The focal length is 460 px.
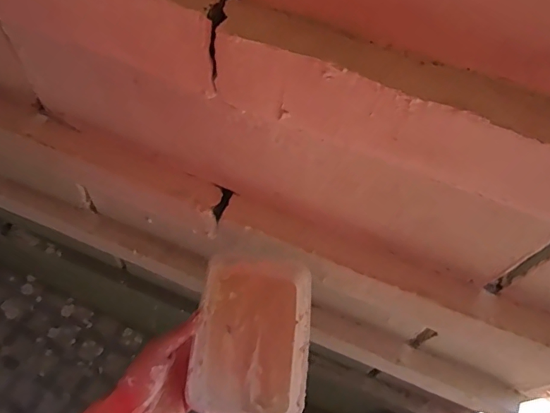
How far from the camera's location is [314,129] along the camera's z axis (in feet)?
1.258

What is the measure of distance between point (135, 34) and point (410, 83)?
24.0 centimetres

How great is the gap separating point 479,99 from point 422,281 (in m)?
0.283

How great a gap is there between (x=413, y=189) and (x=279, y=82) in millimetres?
159

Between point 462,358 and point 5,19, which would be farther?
point 462,358

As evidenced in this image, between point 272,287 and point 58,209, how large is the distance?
53.4cm

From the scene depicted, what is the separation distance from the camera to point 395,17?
324mm

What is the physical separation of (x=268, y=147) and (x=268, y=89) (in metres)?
0.130

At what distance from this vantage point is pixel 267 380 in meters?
0.481

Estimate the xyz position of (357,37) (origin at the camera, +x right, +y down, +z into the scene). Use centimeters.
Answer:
(6.0, -12.2, 34.1)

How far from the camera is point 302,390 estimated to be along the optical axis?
1.465 feet

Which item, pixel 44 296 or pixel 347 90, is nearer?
pixel 347 90

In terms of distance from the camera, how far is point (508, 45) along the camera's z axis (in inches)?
12.15

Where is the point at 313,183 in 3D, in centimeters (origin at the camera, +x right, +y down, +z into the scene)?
(4.2, -2.5, 51.1)

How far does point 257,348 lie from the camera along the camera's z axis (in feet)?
1.627

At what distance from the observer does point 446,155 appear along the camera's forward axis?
1.157 ft

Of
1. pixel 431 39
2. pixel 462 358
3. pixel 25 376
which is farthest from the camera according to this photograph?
pixel 25 376

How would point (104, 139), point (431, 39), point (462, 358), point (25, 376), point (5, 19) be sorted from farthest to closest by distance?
1. point (25, 376)
2. point (462, 358)
3. point (104, 139)
4. point (5, 19)
5. point (431, 39)

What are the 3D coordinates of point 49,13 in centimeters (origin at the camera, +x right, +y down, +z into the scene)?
(-21.3, -18.1, 43.5)

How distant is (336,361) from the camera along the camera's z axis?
3.340ft

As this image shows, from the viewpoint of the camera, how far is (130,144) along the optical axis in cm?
61.1

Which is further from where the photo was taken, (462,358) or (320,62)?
(462,358)

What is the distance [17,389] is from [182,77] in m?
1.366
